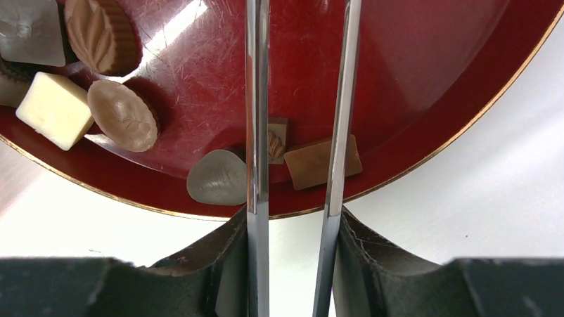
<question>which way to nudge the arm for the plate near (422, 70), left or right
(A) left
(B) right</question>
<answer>(B) right</answer>
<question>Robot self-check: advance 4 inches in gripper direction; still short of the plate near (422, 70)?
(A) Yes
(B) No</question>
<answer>(B) No</answer>
